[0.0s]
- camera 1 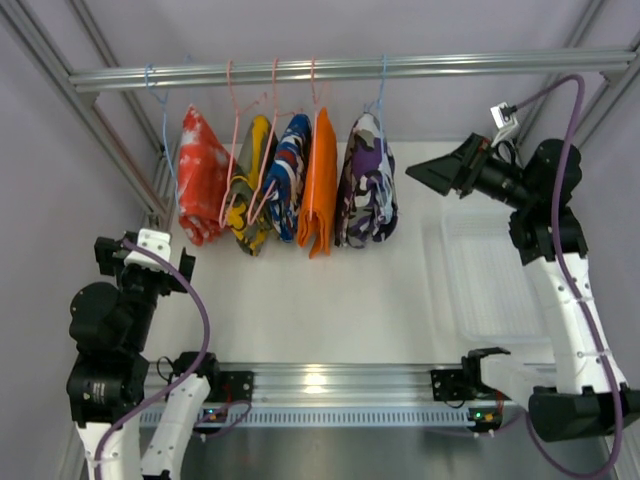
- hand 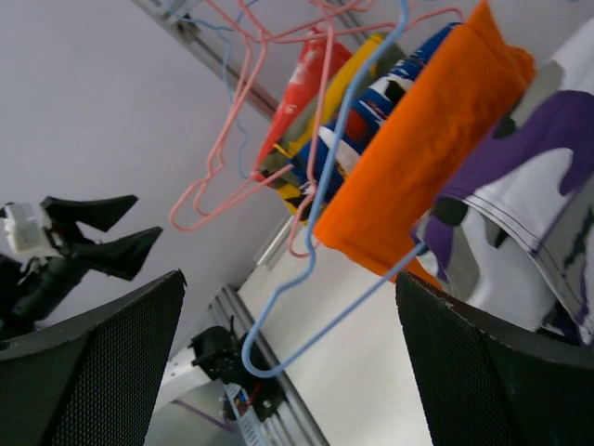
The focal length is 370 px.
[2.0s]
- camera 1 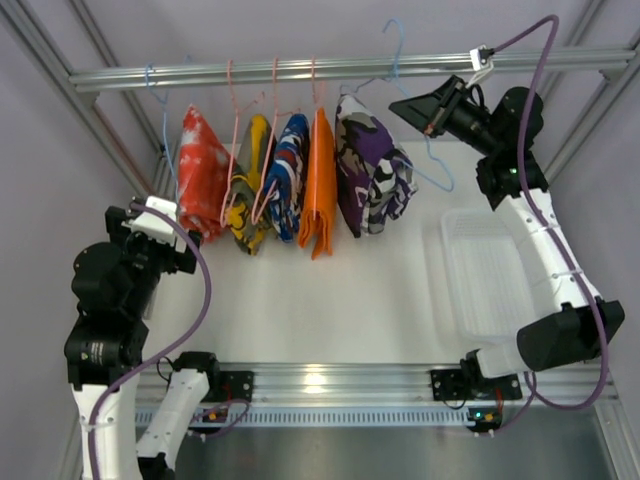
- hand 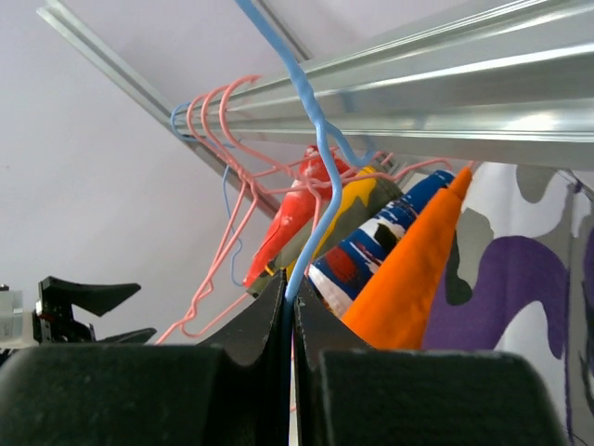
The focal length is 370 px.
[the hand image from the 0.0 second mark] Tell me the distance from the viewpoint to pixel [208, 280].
About 96.1 centimetres.
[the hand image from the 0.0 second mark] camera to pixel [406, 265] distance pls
It's 39.8 centimetres away.
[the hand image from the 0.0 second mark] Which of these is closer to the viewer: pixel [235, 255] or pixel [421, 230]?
Pixel [421, 230] sits closer.
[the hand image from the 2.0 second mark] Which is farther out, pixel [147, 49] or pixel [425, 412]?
Pixel [147, 49] is deeper.
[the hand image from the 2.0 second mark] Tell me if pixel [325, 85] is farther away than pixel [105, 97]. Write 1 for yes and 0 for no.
0
